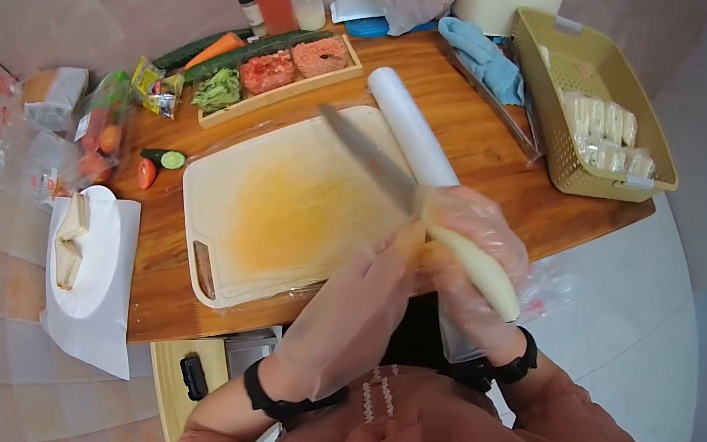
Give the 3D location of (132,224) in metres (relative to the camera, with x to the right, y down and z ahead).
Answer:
(-0.359, 0.002, 0.410)

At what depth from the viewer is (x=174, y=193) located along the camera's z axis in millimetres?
438

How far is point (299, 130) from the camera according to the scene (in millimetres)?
433

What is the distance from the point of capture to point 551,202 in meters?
0.387

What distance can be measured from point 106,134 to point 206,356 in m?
0.544

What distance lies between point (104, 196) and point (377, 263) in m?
0.525

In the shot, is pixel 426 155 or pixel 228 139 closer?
pixel 426 155

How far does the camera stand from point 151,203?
0.441 metres

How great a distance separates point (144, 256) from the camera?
0.414 meters

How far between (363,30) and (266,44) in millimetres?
182

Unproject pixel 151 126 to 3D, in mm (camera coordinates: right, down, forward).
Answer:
(-411, -200, 515)

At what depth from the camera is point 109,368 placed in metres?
0.343

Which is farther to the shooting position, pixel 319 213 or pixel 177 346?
pixel 177 346

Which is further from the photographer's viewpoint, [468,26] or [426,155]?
[468,26]

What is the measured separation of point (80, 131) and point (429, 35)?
706 mm

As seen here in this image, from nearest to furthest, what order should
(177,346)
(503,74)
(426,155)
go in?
(426,155) → (503,74) → (177,346)

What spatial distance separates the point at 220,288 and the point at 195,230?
0.099 m

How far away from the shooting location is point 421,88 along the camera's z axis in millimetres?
467

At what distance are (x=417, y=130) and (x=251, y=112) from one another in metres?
0.269

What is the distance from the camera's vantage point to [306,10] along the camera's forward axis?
49.1 centimetres

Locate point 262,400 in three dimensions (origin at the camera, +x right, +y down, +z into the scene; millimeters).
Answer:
(-83, 163, 240)

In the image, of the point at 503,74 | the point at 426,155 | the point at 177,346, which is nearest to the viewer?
the point at 426,155

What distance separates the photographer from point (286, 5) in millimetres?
458
